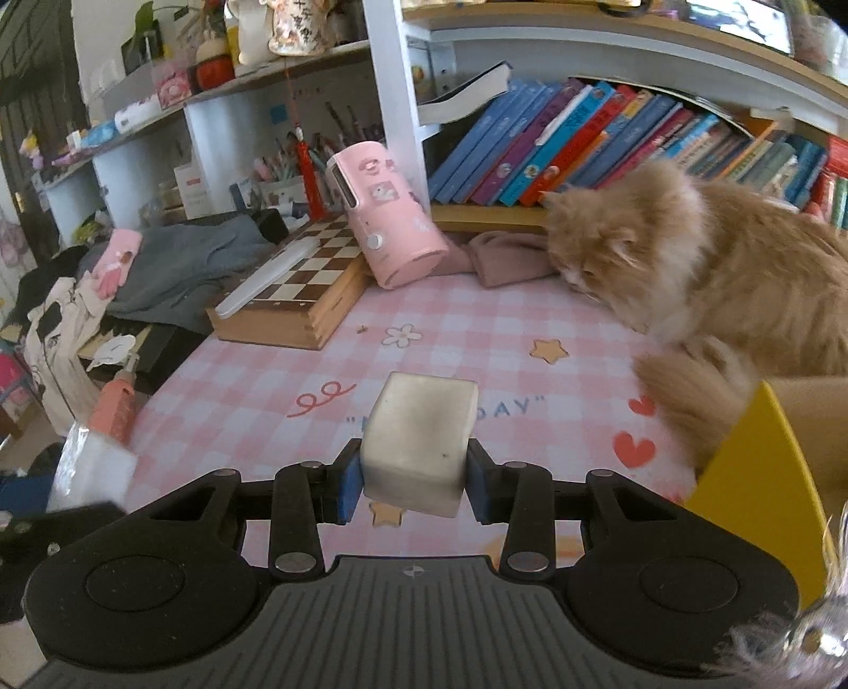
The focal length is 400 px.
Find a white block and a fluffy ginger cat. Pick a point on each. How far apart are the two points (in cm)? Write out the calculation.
White block: pixel (422, 420), depth: about 13.5 cm
Fluffy ginger cat: pixel (725, 276), depth: about 26.0 cm
Offset across the image: about 28.5 cm
Depth offset = 26.0 - 13.5 = 12.5 cm
Total distance = sqrt(offset across the image^2 + depth offset^2) = sqrt(28.5^2 + 12.5^2) = 31.1 cm
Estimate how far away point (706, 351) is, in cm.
26.7
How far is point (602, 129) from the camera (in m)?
0.422
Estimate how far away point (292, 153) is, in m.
0.674
